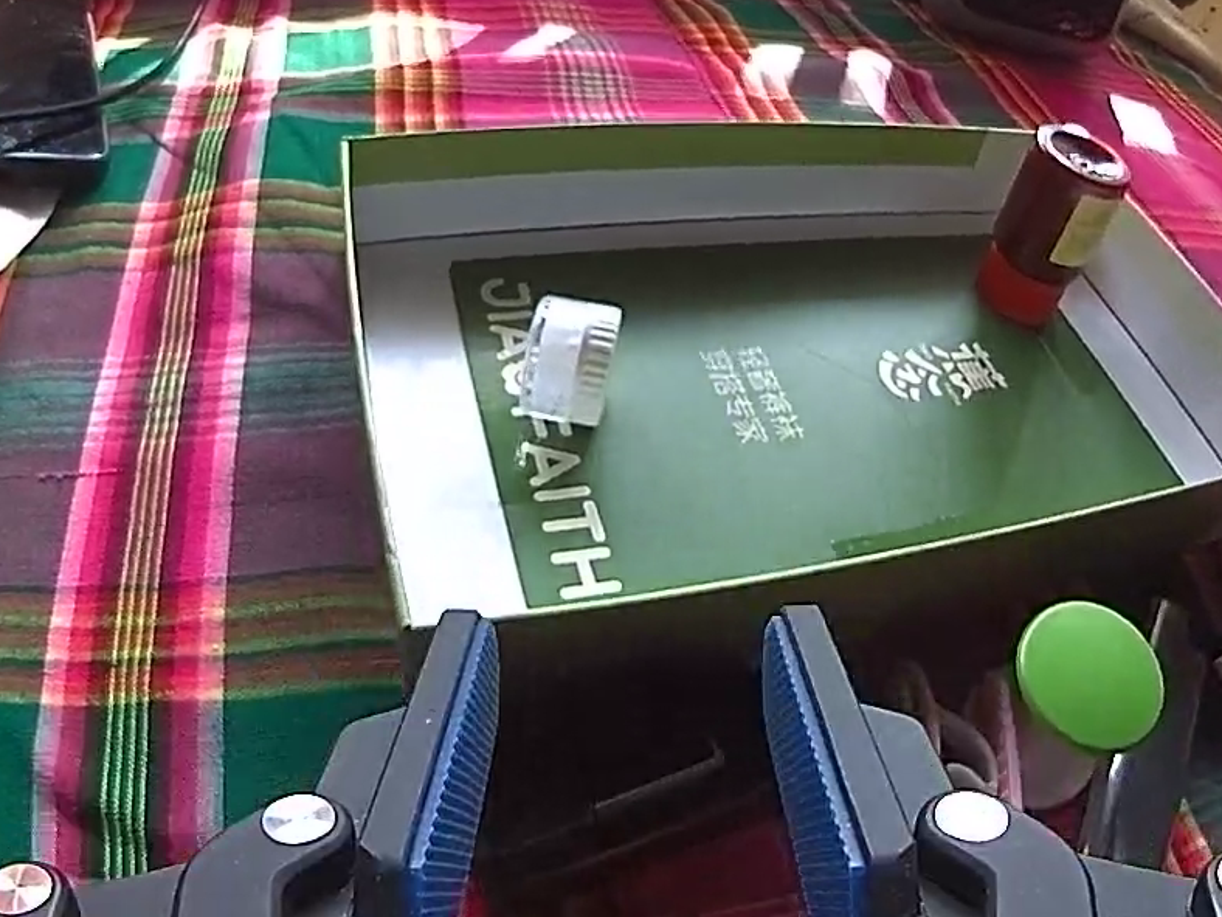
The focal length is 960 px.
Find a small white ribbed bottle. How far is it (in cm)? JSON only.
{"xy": [573, 356], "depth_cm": 20.6}
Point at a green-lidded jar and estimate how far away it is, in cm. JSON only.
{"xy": [1087, 674], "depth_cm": 16.1}
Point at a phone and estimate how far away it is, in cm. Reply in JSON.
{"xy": [2, 81], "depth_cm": 27.1}
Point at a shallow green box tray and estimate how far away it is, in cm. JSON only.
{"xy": [952, 469], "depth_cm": 23.2}
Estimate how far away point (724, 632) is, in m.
0.168
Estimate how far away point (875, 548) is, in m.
0.211
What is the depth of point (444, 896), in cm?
7.8
